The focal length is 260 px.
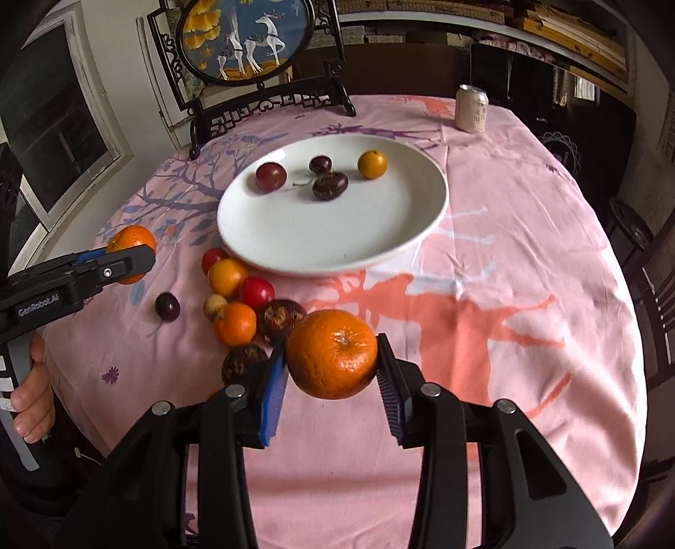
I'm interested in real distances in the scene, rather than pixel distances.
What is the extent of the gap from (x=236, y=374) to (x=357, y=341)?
111 millimetres

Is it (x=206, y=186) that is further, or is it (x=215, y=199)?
(x=206, y=186)

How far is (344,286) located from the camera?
22.4 cm

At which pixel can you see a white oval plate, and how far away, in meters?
[337,249], 0.243 meters

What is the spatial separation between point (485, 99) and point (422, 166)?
26.6cm

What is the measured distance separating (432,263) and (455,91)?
3.615 feet

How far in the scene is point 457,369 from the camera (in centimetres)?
16.4

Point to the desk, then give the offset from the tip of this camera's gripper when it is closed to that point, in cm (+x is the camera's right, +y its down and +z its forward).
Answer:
[527, 237], offset (20.8, -7.9, 9.2)

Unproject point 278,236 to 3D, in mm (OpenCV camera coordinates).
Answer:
(-58, -41, 266)

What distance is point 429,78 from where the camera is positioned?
2.744 ft

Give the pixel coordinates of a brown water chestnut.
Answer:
(330,185)

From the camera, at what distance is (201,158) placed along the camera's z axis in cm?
48.6

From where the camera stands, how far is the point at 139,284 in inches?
10.42

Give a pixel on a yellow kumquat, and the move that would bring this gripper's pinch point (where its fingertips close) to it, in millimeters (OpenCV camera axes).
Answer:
(372,164), offset (44, -168, 153)

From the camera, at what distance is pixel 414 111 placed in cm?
47.6

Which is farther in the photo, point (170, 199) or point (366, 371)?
point (170, 199)

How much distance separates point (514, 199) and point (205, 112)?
2.112 ft

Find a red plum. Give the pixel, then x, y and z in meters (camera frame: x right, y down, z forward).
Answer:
(271, 176), at (-0.077, -0.121, 0.295)

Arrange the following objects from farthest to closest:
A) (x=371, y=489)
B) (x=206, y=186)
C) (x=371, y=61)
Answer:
(x=371, y=61) → (x=206, y=186) → (x=371, y=489)

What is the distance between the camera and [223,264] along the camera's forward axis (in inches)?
8.65

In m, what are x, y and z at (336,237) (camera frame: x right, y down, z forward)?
(0.002, -0.038, 0.253)

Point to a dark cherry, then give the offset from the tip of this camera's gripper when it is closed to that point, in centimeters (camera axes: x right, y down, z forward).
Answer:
(319, 164), offset (-2.0, -17.9, 18.0)

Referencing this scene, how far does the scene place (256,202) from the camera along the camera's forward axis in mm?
306
